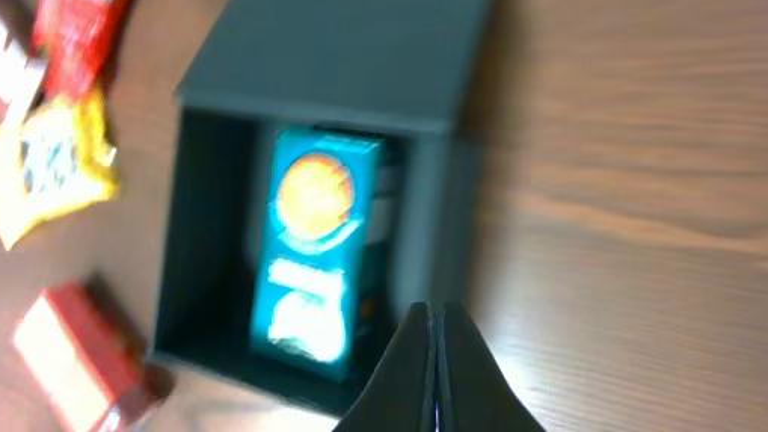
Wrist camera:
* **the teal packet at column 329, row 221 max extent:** 165 mm
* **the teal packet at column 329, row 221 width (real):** 86 mm
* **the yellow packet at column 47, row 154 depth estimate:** 463 mm
